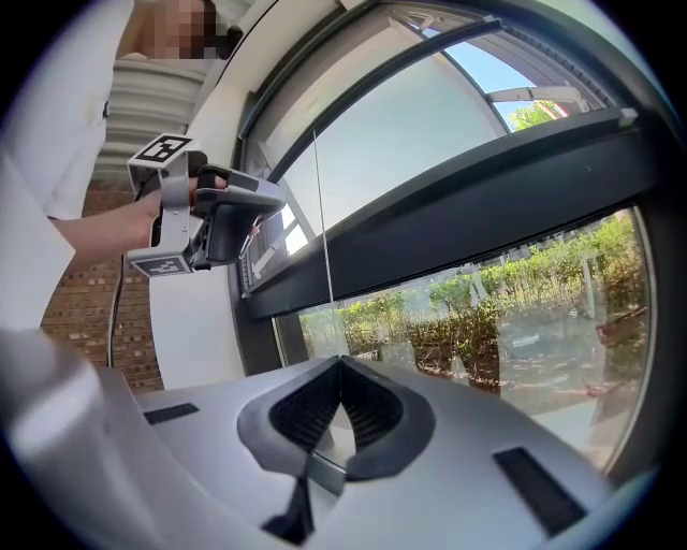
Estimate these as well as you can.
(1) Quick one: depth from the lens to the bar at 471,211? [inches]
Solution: That's 4.7 inches.
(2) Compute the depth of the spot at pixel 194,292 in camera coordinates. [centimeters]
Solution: It's roughly 37.8 centimeters from the lens.
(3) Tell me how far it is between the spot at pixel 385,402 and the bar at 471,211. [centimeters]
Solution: Straight line: 16.3 centimeters.
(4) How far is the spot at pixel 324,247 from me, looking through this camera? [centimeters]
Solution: It's 21.5 centimeters away.
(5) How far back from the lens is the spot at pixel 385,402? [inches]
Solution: 2.5 inches from the camera.
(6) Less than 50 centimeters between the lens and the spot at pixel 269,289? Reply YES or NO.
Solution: YES
